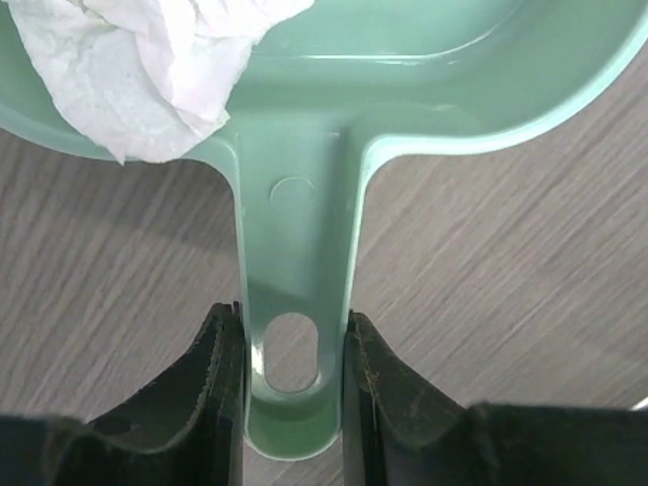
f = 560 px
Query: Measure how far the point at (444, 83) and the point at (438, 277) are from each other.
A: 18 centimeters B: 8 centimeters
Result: B
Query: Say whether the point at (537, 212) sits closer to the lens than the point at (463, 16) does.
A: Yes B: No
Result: B
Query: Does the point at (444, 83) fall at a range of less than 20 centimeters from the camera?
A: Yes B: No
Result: A
